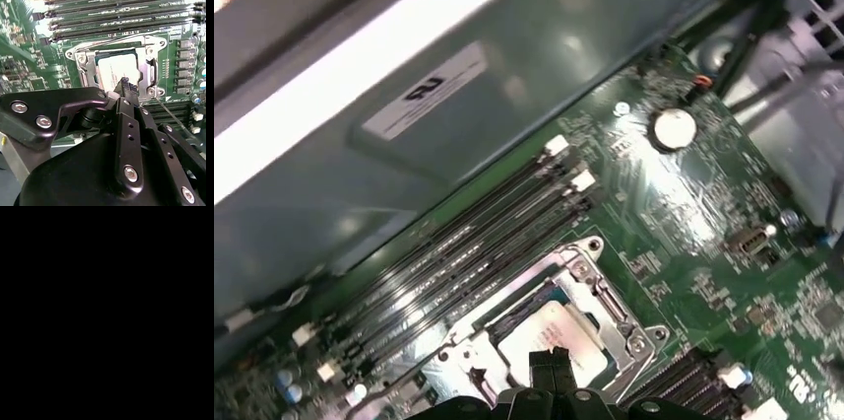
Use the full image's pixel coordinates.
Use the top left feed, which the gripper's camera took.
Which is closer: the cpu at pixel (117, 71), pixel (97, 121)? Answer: That's pixel (97, 121).
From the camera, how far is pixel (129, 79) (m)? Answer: Maybe 0.179 m.
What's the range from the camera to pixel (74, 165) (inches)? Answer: Somewhere near 2.5 in.
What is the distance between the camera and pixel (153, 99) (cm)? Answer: It's 19.7 cm away.
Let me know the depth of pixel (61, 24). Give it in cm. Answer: That's 15.9 cm.
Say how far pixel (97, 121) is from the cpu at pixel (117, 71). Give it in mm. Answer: Somewhere around 80 mm.
